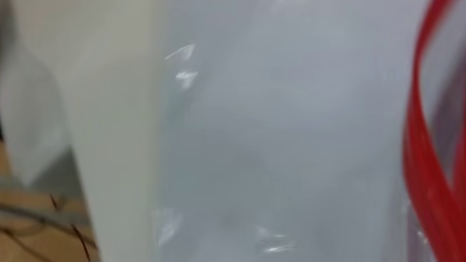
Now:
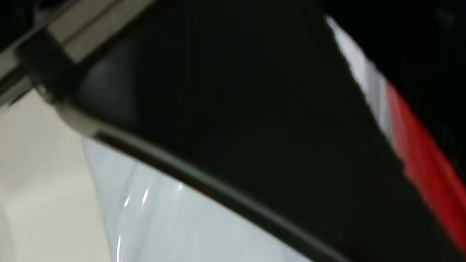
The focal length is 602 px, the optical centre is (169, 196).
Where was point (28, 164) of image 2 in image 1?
[82, 20]
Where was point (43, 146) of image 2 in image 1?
[99, 0]
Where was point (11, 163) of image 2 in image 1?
[62, 19]
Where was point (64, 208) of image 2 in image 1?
[123, 72]
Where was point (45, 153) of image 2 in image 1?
[101, 8]
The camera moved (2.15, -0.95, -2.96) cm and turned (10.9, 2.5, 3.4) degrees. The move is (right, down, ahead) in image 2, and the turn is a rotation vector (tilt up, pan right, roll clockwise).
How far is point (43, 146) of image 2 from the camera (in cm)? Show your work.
Same point in image 1: (99, 0)
Lens distortion: small
Without the rotation = (99, 0) rotated by (-10.9, -2.5, -3.4) degrees = (68, 125)
Disparity in x = 68 - 43 = 25 px
Pixels from centre = 68 - 169 = -101 px
Depth = (focal length × move right - pixels from centre × move ahead) / disparity = (602 × 2.15 - (-101) × (-2.96)) / 25 = (1294.3 - 298.96) / 25 = 995.34 / 25 = 39.8 cm
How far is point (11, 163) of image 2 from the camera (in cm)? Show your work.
Same point in image 1: (62, 19)
Lens distortion: small
Without the rotation = (62, 19) rotated by (-10.9, -2.5, -3.4) degrees = (32, 144)
Disparity in x = 32 - 11 = 21 px
Pixels from centre = 32 - 169 = -137 px
Depth = (focal length × move right - pixels from centre × move ahead) / disparity = (602 × 2.15 - (-137) × (-2.96)) / 21 = (1294.3 - 405.52) / 21 = 888.78 / 21 = 42.3 cm
